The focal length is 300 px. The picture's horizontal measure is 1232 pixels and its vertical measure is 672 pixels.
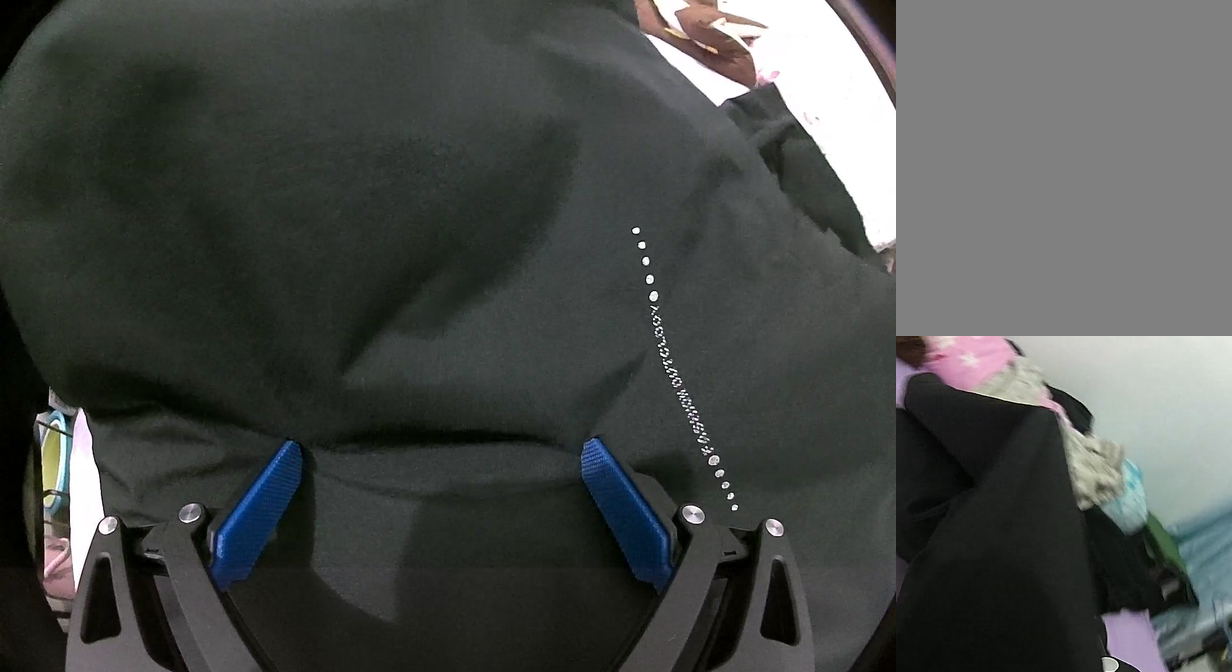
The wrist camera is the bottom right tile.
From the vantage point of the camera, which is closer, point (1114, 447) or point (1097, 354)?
point (1114, 447)

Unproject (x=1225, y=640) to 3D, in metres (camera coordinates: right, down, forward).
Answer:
(0.533, 0.413, 0.781)

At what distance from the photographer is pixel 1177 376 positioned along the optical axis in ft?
3.88

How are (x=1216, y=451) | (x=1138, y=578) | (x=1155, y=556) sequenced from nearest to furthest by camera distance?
(x=1138, y=578), (x=1155, y=556), (x=1216, y=451)

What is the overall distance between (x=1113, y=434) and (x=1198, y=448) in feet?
1.48

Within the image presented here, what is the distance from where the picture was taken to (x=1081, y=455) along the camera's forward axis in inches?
32.03

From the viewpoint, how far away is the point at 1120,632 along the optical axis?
0.65 m

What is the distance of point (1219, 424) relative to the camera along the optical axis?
1.30 m

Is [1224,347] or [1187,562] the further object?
[1187,562]

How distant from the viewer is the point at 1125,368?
1.16 meters

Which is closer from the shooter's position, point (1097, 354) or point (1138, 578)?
point (1138, 578)

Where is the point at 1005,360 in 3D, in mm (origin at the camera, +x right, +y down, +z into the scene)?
(-167, -451, 843)

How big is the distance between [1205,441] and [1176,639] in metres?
0.94

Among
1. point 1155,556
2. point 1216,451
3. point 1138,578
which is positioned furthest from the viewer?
point 1216,451

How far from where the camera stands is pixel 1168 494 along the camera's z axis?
1.48m

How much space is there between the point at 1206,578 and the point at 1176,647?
357 millimetres

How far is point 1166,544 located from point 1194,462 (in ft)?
1.56

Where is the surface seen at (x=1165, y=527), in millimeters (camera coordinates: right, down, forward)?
(564, 119, 1588)

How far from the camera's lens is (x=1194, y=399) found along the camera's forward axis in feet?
4.06

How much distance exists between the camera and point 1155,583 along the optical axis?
80.4cm

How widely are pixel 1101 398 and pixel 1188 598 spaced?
0.91 meters

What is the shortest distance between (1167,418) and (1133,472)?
38.8 cm

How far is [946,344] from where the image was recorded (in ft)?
2.19
